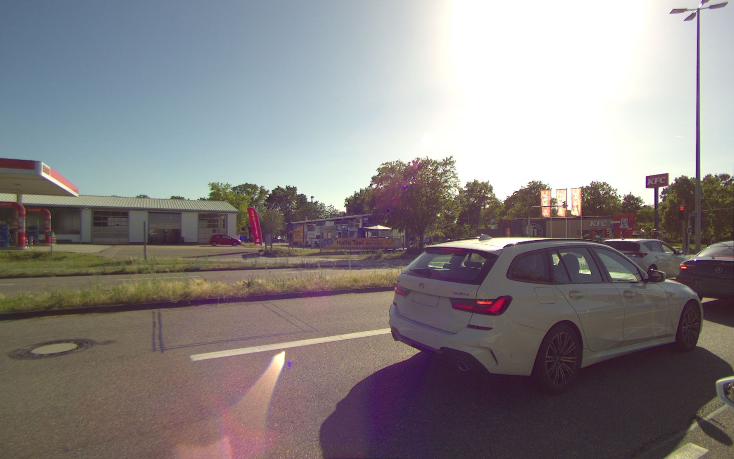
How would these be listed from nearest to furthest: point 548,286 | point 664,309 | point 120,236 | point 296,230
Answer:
point 548,286 < point 664,309 < point 296,230 < point 120,236

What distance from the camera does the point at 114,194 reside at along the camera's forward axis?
5521cm

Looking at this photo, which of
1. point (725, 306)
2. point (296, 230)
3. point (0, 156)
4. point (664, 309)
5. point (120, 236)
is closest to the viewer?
point (664, 309)

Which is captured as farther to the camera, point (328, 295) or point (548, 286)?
point (328, 295)

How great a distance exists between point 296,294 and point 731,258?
29.7ft

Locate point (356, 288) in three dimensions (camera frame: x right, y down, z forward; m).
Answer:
(-0.34, 1.39, 9.70)

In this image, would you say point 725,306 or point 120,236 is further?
point 120,236

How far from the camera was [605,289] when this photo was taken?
4096mm

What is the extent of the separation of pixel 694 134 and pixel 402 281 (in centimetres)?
2620

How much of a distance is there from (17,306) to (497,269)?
7.89 meters

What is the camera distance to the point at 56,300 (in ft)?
22.3

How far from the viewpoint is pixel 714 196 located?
65851 mm

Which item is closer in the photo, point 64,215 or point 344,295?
point 344,295

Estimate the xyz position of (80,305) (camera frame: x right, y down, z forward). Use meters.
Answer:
(-5.27, 1.27, 6.85)

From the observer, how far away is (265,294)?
28.0 ft

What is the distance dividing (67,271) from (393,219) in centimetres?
2225

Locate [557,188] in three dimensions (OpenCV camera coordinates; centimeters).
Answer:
(2821, -634, 5662)

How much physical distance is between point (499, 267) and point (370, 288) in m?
6.52

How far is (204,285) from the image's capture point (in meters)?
8.16

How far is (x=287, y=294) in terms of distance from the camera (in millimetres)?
8754

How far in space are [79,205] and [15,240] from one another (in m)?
20.2

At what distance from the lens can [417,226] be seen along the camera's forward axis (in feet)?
111

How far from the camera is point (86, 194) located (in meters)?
52.8
